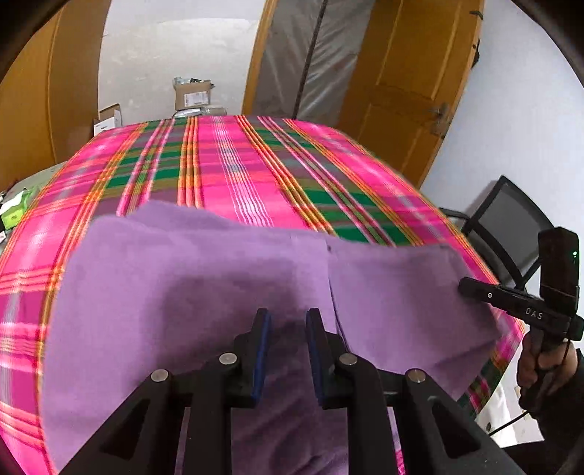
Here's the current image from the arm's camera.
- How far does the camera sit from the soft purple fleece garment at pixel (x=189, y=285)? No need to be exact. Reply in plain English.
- Depth: 13 cm.
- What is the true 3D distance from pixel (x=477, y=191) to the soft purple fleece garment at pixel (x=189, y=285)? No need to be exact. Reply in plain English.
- 129 cm
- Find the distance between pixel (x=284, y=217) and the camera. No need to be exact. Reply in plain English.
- I'd say 25 cm.
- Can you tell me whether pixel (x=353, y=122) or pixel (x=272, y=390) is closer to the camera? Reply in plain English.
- It's pixel (x=272, y=390).
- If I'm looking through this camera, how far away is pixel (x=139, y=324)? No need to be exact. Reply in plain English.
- The depth is 10 cm.
